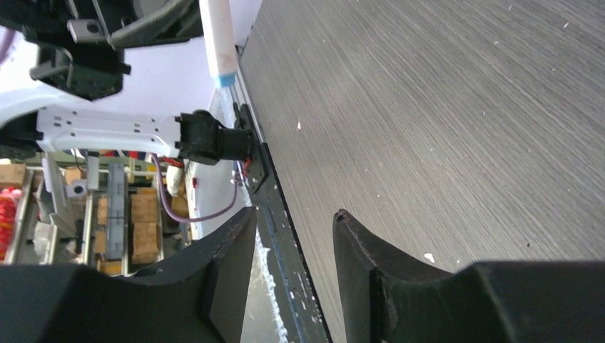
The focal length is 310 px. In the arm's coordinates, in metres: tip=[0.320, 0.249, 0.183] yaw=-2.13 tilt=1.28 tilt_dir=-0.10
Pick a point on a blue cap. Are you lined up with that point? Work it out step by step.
Blue cap: at (223, 80)
Where the gripper would land if lowered vertically: (475, 215)
Error right in the picture ≈ -0.005 m
Error up in the picture ≈ 0.061 m
Picture right, in the arm's axes = (cos(yaw), sin(yaw)) = (cos(-2.13), sin(-2.13)) = (-0.531, -0.848)
Picture up, in the arm's axes = (-sin(yaw), cos(yaw)) = (0.848, -0.531)
Move = error right × picture right + error up × picture up = -0.005 × (-0.531, -0.848) + 0.061 × (0.848, -0.531) = (0.054, -0.028) m
Target = tip + move = (0.320, 0.249) + (0.054, -0.028) = (0.374, 0.221) m
Length of the move = √(0.054² + (-0.028)²) = 0.061 m
Lined up (within 0.02 m)? 0.061 ≥ 0.02, so no
